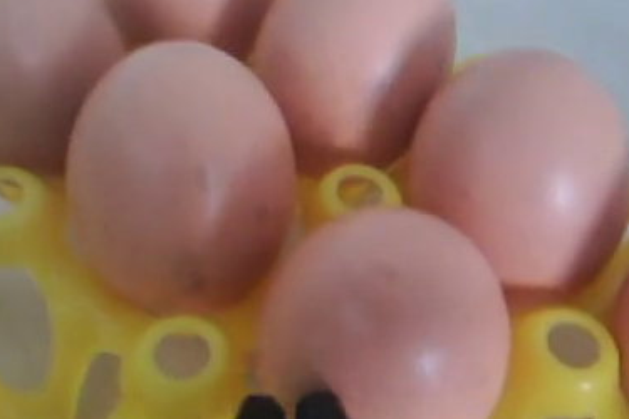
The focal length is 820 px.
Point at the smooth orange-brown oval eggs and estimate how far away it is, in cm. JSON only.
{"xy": [381, 337], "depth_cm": 12.7}
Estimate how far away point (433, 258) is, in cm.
13.4
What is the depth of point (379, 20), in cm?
16.4
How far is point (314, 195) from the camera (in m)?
0.17
